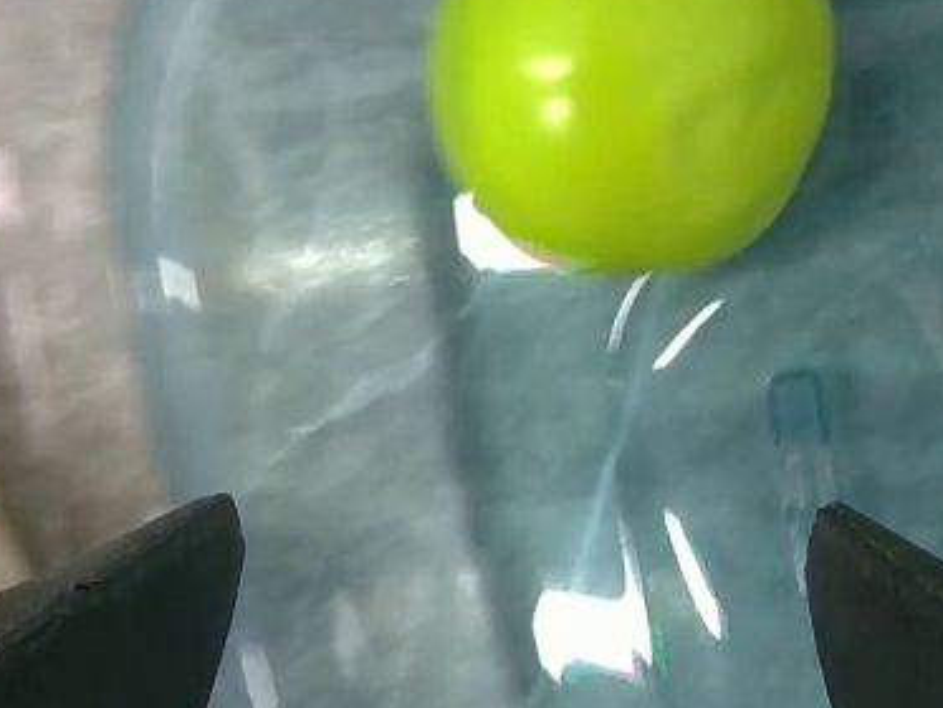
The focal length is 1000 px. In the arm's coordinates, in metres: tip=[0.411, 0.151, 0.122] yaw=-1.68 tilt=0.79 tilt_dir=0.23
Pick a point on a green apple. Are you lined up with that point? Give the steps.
Green apple: at (628, 77)
Where the gripper would land if it went straight down: (672, 418)
Gap right in the picture: about 0.007 m (measured parallel to the ground, though from here the point appears left of the landing spot)
Gap up in the picture: about 0.071 m
Picture right, in the arm's axes = (cos(yaw), sin(yaw)) = (cos(-1.68), sin(-1.68)) = (-0.109, -0.994)
Picture up, in the arm's axes = (-sin(yaw), cos(yaw)) = (0.994, -0.109)
Move = gap right * picture right + gap up * picture up = 0.007 * (-0.109, -0.994) + 0.071 * (0.994, -0.109) = (0.070, -0.015) m
New position = tip + move = (0.411, 0.151) + (0.070, -0.015) = (0.481, 0.136) m
Distance to move = sqrt(0.070^2 + (-0.015)^2) = 0.072 m
Lined up (within 0.02 m)? 0.072 >= 0.02, so no
